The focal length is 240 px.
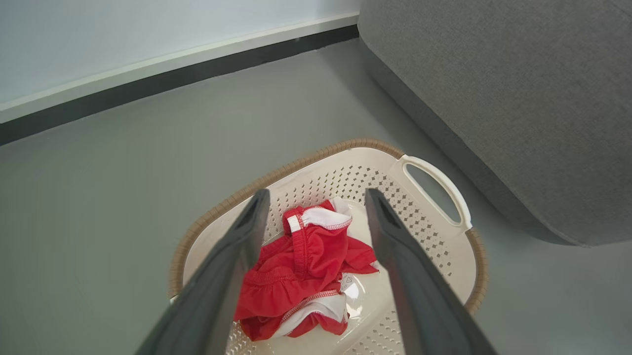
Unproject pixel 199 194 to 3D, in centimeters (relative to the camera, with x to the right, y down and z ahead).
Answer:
(-19.4, 0.8, 38.5)

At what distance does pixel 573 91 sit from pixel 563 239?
0.214 m

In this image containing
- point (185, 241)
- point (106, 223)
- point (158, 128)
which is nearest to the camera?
point (185, 241)

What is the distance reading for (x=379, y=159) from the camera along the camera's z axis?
1.048 feet

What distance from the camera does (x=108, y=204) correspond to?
1.164 feet

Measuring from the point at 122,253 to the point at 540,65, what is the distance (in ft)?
1.962

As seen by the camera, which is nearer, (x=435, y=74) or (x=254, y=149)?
(x=435, y=74)

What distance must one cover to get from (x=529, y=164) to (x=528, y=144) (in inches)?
1.11

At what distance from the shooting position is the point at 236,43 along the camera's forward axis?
453 mm

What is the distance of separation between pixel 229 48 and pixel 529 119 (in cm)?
51.1

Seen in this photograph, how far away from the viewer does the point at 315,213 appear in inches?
12.90

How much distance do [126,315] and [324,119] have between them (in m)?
0.456

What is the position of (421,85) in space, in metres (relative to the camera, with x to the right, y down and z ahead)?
(0.175, -0.177, 0.394)

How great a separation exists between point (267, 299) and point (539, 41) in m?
0.434

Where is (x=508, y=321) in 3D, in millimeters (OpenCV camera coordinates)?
(311, 217, 370)

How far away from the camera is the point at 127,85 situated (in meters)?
0.411

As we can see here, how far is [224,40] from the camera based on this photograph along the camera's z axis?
44.8 cm

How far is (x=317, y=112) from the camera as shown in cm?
49.8

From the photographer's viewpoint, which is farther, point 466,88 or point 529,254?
point 529,254

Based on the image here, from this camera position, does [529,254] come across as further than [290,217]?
Yes

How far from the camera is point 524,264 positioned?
1.374ft

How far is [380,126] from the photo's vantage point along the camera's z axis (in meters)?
0.505

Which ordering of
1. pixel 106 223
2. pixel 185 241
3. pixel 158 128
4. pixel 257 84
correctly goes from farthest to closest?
pixel 257 84 > pixel 158 128 > pixel 106 223 > pixel 185 241
